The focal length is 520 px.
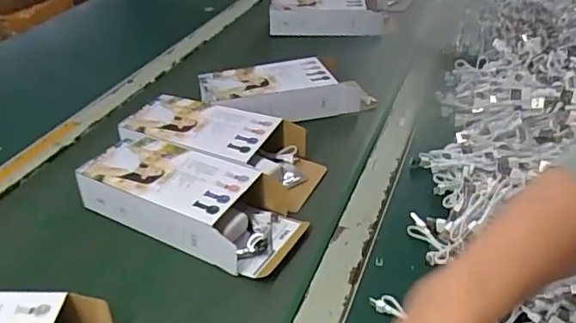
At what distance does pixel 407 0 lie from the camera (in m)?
1.090

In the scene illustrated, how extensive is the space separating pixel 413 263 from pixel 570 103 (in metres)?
0.232

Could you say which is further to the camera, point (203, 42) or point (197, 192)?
point (203, 42)

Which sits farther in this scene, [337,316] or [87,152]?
[87,152]

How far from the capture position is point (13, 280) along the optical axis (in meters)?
0.510

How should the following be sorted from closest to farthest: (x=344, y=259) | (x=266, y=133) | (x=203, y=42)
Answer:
(x=344, y=259) → (x=266, y=133) → (x=203, y=42)

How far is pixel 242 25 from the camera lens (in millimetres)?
1016

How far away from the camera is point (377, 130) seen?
72.0cm

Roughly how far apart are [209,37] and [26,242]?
59.4 centimetres

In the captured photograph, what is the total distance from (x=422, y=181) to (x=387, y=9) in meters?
0.603

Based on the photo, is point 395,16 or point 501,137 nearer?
point 501,137

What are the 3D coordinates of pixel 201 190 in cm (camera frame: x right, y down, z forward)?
(-9.2, 3.1, 54.9)

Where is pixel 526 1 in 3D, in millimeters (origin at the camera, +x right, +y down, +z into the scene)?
(386, -259, 833)

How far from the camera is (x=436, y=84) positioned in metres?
0.799

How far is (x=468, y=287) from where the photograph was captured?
28.9 centimetres

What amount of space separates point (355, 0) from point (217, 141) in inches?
21.50

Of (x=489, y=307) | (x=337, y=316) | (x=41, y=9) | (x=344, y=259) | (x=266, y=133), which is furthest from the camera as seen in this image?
(x=41, y=9)

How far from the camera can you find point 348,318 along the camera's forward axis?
0.464 m

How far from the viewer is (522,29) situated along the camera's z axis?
806 millimetres

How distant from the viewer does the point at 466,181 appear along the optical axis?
0.541 metres

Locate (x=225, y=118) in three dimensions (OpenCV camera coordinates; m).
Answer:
(-0.078, -0.054, 0.649)

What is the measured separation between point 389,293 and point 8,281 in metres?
0.372

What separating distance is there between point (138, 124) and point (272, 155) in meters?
0.175
